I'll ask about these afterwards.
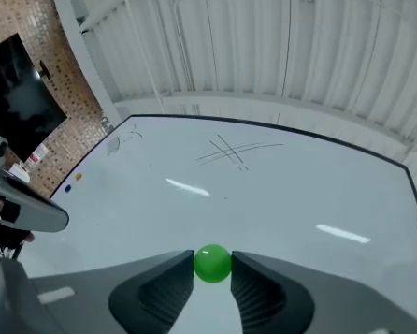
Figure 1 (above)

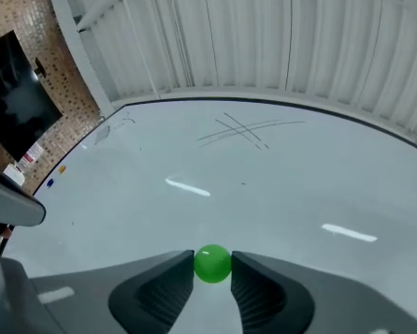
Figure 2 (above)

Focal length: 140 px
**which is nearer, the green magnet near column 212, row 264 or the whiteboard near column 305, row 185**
The green magnet.

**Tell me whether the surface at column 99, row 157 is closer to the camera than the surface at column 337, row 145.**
No.

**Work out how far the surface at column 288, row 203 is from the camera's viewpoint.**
15.8 cm.

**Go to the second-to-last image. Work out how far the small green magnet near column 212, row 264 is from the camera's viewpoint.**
9.6 cm.

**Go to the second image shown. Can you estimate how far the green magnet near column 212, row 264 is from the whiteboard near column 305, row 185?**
16.1 cm.

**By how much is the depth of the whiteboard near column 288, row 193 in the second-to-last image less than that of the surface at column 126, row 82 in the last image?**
173.7 cm.

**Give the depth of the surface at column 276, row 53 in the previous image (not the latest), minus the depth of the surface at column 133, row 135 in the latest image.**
76.5 cm.

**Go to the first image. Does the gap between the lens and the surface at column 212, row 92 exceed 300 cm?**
No.

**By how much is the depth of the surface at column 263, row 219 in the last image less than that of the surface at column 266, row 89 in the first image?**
130.0 cm.

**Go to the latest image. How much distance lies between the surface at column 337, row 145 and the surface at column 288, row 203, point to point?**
17.7 cm.

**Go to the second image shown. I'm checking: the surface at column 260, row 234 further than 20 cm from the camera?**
No.

